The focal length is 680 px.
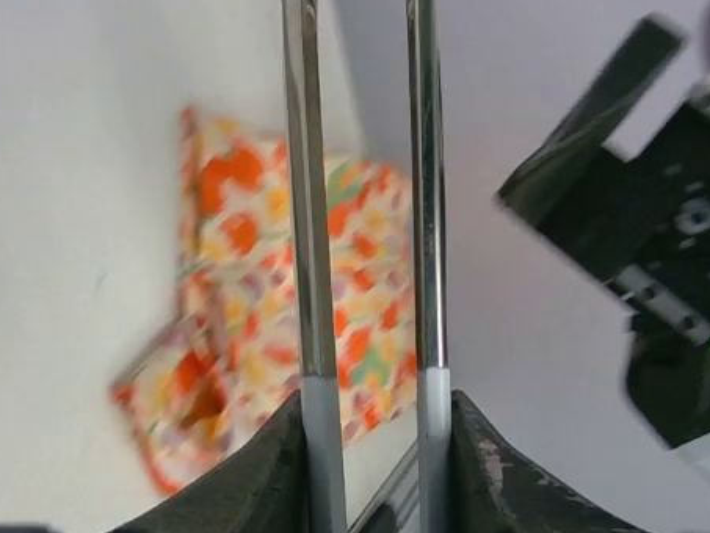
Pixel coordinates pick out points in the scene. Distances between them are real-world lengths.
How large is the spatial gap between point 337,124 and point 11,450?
43.2cm

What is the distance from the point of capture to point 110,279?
41.5 centimetres

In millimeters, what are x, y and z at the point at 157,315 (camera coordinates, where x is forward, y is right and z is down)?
(444, -127, 33)

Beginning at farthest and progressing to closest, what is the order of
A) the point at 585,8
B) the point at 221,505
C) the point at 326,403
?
the point at 585,8 > the point at 326,403 > the point at 221,505

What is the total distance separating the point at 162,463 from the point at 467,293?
0.485m

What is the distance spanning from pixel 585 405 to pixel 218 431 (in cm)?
52.6

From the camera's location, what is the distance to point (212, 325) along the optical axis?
0.462 metres

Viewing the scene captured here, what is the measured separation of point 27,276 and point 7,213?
3.4 centimetres

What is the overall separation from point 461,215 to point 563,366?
0.218m

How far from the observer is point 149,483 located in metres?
0.426

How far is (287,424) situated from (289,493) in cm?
2.9

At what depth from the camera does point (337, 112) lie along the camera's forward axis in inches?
26.69

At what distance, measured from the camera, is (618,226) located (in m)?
0.283

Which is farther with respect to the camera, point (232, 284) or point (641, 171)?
point (232, 284)

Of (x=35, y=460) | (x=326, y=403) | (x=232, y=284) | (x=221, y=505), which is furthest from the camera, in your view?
(x=232, y=284)

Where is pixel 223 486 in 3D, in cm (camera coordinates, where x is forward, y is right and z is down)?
(8.9, -1.7, 2.9)

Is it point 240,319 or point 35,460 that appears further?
point 240,319

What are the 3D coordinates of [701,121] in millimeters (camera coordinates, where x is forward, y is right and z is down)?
(281, 146, -61)

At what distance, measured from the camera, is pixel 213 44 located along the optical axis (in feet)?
1.691

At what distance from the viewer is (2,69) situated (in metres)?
0.366

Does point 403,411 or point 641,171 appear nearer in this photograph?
point 641,171

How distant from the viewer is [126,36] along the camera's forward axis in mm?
443

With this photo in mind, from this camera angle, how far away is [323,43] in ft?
2.165
